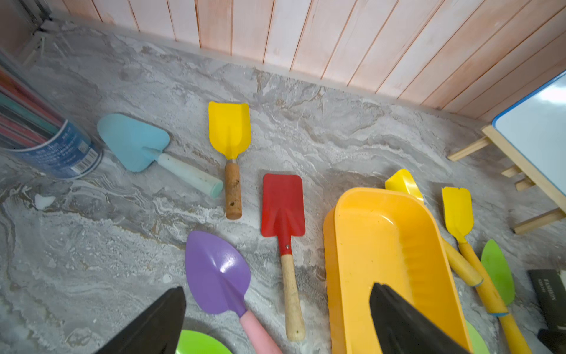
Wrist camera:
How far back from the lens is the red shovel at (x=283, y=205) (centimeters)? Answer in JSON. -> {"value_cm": 30.7}
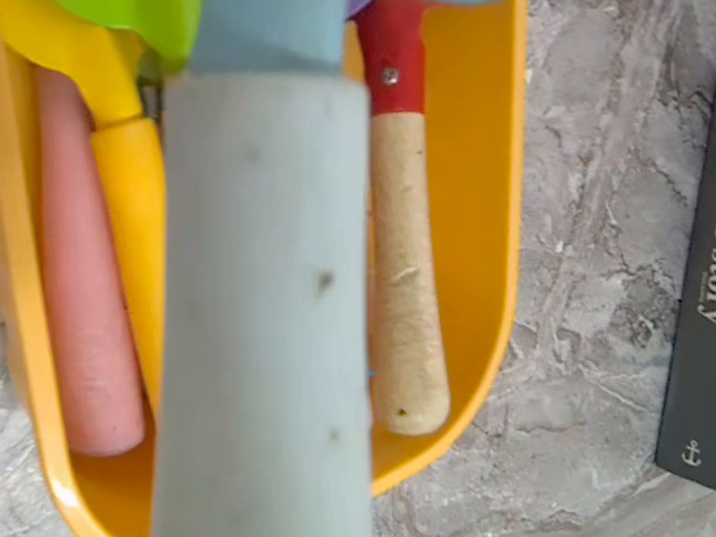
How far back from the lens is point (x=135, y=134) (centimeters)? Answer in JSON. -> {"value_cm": 18.1}
